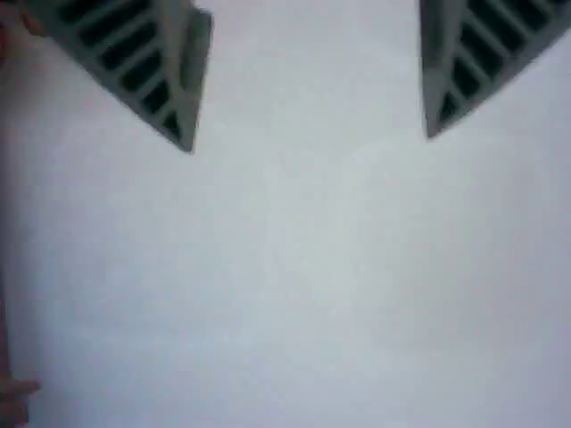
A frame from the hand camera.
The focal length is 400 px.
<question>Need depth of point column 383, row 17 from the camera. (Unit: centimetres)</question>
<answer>19.9 centimetres</answer>
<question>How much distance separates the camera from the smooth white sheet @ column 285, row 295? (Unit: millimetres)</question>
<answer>208 millimetres</answer>
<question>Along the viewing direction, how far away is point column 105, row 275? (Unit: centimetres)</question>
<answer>20.9 centimetres</answer>
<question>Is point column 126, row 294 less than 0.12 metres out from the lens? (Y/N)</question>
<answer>N</answer>
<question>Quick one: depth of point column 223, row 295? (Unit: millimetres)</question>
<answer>209 millimetres</answer>
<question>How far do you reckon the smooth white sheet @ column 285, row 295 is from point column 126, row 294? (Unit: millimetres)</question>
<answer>83 millimetres</answer>
